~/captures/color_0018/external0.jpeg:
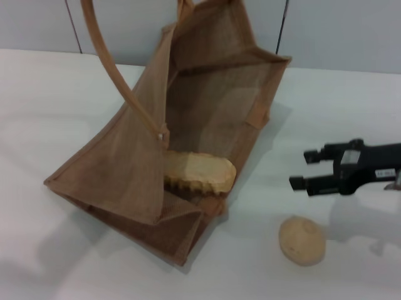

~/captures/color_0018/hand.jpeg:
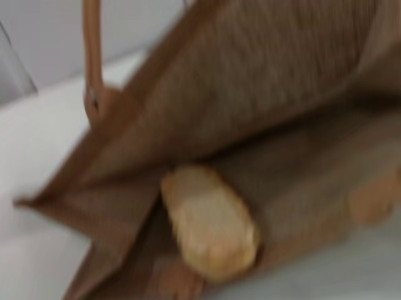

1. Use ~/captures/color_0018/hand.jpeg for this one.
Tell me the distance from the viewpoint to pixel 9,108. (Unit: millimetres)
It's about 733 mm away.
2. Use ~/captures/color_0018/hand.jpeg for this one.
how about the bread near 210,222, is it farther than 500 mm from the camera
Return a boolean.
False
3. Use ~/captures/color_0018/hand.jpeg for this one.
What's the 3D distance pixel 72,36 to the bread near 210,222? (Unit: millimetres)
Roughly 652 mm in a straight line.
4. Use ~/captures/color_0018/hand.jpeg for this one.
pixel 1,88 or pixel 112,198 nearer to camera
Pixel 112,198 is the nearer one.
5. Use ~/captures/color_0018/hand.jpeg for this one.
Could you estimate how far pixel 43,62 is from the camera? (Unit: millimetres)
I'd estimate 803 mm.
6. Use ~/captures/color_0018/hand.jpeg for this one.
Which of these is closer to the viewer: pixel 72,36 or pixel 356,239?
Pixel 356,239 is in front.
